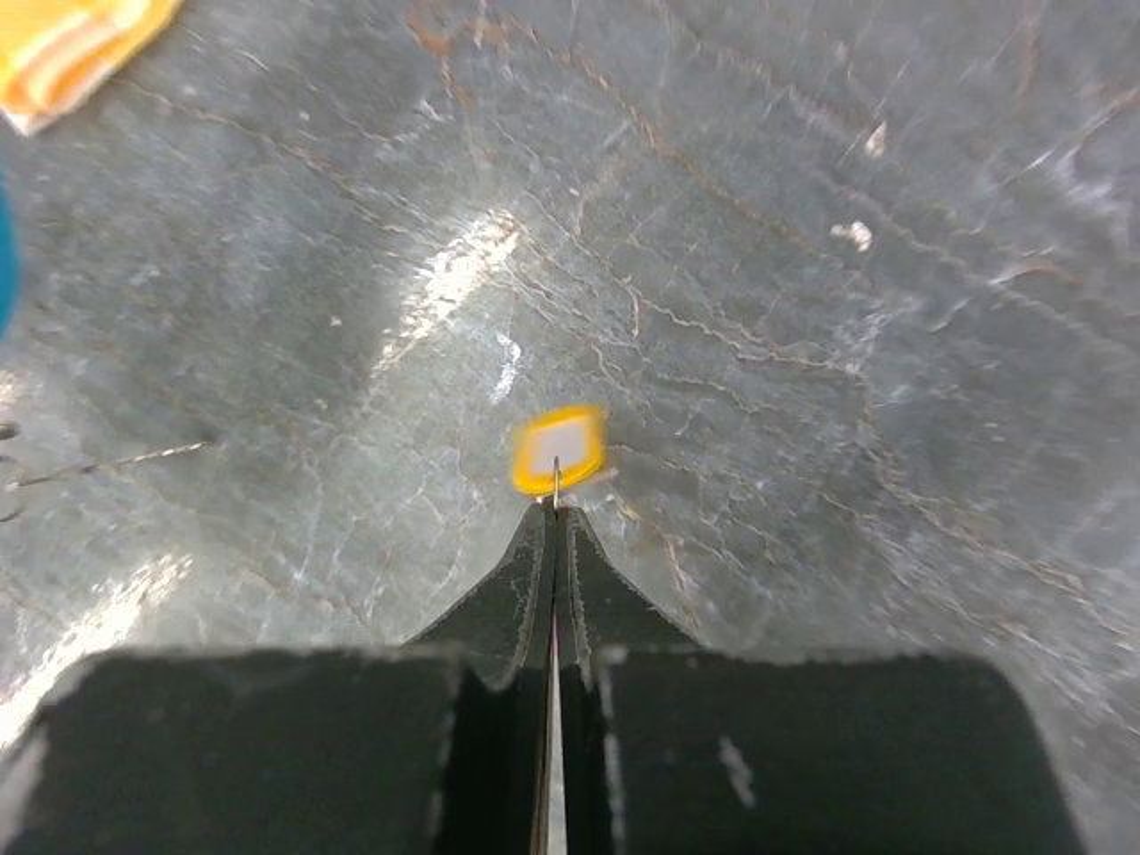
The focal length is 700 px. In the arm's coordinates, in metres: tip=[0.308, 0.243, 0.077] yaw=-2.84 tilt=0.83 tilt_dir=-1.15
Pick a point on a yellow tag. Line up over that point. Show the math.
Yellow tag: at (567, 435)
Where the gripper would land: (584, 489)
Error right in the picture ≈ -0.005 m
Error up in the picture ≈ 0.016 m
Picture right, in the arm's axes = (cos(yaw), sin(yaw)) = (cos(-2.84), sin(-2.84)) = (-0.955, -0.297)
Picture up, in the arm's axes = (-sin(yaw), cos(yaw)) = (0.297, -0.955)
Move = error right × picture right + error up × picture up = -0.005 × (-0.955, -0.297) + 0.016 × (0.297, -0.955) = (0.010, -0.014) m
Target = tip + move = (0.308, 0.243) + (0.010, -0.014) = (0.318, 0.229) m
Length of the move = √(0.010² + (-0.014)²) = 0.017 m
Already lined up (within 0.02 m)? 0.017 < 0.02, so yes
